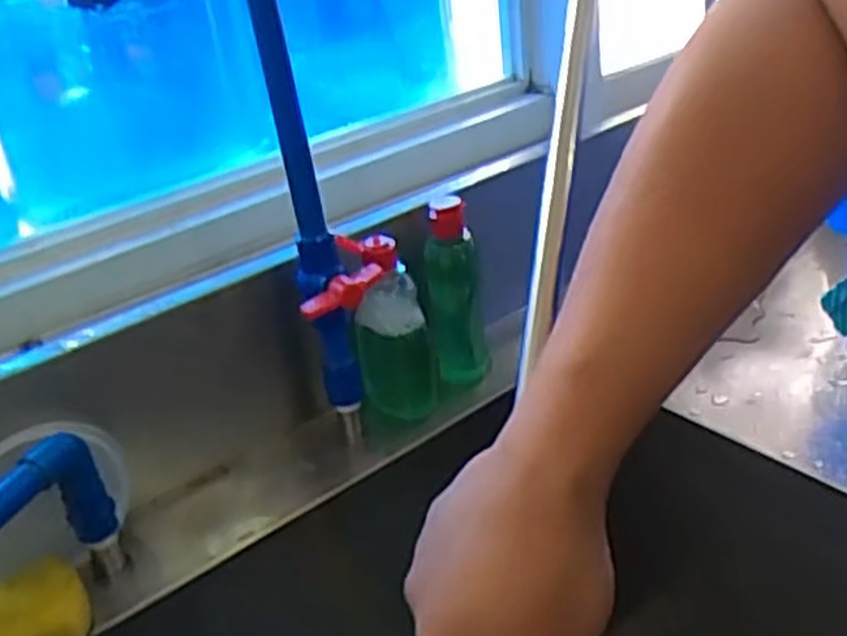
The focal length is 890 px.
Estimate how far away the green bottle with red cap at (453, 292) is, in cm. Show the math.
Edge pixels: (441, 197), (464, 390)
Actual size ≈ 16.6 cm
Size in the image = √((464 − 441)² + (390 − 197)²) = 194 px
Depth = focal length × actual size / size in the image = 890 × 16.6 / 194 = 76.2 cm
